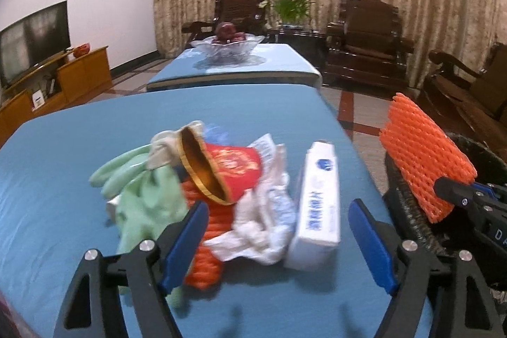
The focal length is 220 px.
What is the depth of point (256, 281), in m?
0.16
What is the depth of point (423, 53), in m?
2.06
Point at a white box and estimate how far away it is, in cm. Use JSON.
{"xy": [318, 198], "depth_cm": 17.1}
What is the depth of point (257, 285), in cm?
15.8
